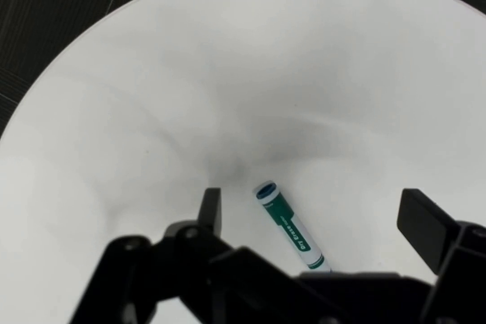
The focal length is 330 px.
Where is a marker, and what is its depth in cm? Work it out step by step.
Location: (290, 224)
Edges: (284, 234), (302, 222)
Size in pixels = √((302 - 284)² + (234 - 222)²) = 22 px
True size ≈ 2.0 cm
Depth = focal length × true size / size in pixels = 330 × 2.0 / 22 = 30.0 cm
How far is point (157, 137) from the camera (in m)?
0.287
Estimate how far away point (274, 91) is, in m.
0.272
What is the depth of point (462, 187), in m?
0.288
